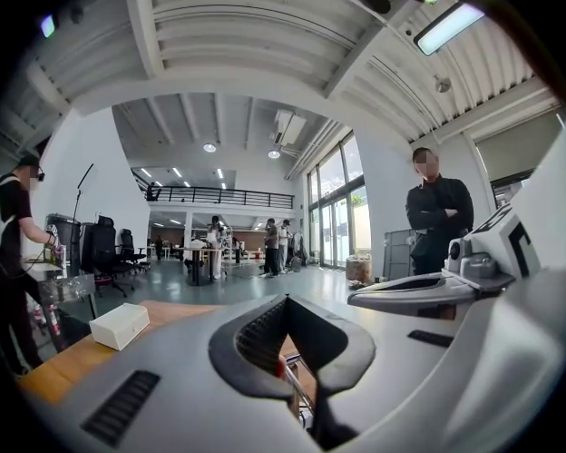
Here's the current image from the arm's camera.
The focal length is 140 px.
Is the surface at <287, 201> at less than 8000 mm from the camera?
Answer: Yep
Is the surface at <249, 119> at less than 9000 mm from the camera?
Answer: Yep
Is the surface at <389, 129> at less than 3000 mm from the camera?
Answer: Yep
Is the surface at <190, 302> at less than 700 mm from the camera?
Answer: Nope
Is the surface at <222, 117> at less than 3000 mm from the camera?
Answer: Nope
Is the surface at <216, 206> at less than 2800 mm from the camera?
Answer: Nope
